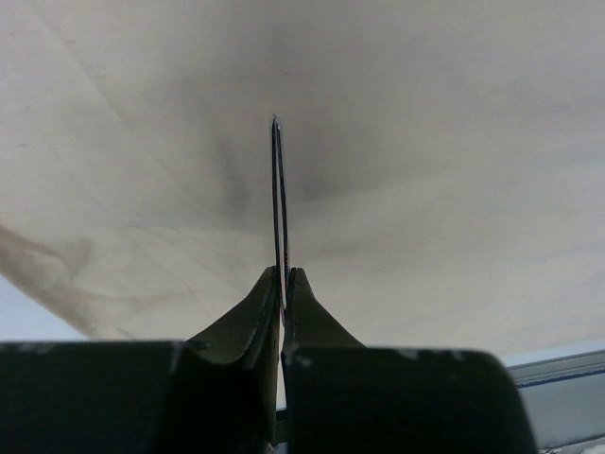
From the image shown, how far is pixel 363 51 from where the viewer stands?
114 mm

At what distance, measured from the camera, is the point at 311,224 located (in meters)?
0.166

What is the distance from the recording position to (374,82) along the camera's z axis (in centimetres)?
12.1

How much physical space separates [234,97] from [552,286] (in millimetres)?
228

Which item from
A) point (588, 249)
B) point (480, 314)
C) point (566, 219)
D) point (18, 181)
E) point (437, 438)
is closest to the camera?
point (437, 438)

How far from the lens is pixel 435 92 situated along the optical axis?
0.414ft

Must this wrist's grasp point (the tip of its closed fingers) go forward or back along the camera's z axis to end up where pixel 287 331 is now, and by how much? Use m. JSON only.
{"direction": "back", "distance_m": 0.066}

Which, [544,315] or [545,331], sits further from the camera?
[545,331]

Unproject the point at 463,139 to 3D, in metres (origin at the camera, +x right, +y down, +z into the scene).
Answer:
(0.063, -0.035, 0.142)

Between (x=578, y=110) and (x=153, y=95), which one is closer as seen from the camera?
(x=153, y=95)

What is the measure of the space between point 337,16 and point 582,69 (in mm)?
90

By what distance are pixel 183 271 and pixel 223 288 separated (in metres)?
0.023

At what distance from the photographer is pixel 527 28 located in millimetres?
115

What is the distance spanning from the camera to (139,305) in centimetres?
19.2

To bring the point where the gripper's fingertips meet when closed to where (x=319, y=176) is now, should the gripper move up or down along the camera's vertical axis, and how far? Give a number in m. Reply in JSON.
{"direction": "up", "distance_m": 0.039}

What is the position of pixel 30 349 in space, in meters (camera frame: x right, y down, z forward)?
(-0.024, 0.011, 0.033)

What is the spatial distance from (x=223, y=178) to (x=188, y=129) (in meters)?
0.023

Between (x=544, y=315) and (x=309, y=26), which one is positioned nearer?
(x=309, y=26)

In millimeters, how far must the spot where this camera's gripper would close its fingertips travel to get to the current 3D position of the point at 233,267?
41

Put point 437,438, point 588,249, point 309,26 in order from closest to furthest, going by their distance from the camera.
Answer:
point 437,438, point 309,26, point 588,249

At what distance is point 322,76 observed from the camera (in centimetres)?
11.8

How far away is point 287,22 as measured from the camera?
0.345 feet

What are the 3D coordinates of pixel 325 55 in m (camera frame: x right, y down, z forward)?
(0.008, -0.054, 0.113)

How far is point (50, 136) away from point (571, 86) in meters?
0.180

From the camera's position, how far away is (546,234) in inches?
7.58

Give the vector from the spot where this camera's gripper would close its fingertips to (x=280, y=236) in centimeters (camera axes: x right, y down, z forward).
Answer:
(-0.4, -1.5, 1.9)
